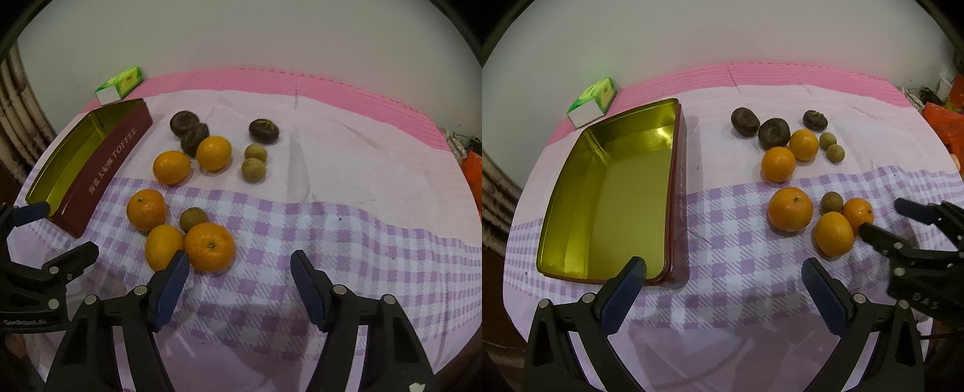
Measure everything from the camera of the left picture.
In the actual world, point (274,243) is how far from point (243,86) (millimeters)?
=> approximately 328 mm
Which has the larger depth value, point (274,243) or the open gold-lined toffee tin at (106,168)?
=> the open gold-lined toffee tin at (106,168)
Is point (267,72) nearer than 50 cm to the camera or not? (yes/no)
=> yes
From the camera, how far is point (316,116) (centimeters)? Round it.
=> approximately 26 cm
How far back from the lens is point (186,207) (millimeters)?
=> approximately 181 mm
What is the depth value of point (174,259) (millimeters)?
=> approximately 99 mm
